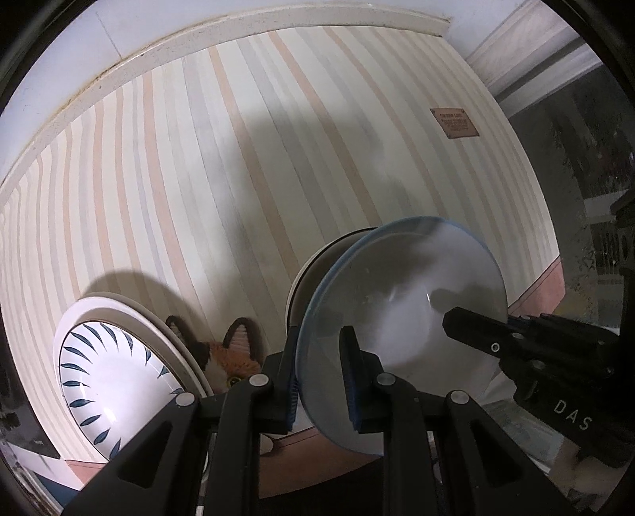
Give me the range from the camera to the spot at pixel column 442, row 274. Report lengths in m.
0.136 m.
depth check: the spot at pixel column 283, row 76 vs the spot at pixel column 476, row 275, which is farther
The spot at pixel column 283, row 76.
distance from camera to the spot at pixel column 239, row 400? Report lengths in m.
0.065 m.
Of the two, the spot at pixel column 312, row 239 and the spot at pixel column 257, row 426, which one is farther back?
The spot at pixel column 312, row 239.
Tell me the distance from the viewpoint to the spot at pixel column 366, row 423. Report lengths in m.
0.065 m.
